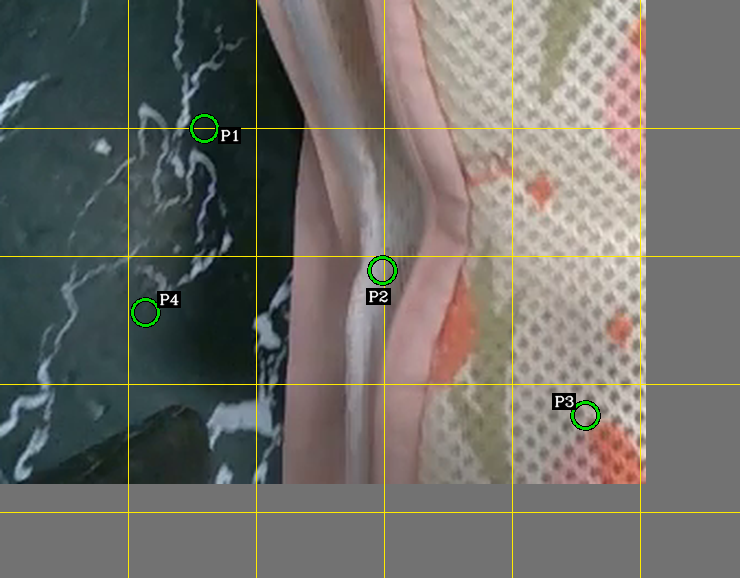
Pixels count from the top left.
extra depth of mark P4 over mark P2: 0.029 metres
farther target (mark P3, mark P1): mark P1
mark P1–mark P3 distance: 0.097 metres
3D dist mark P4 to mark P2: 0.058 metres
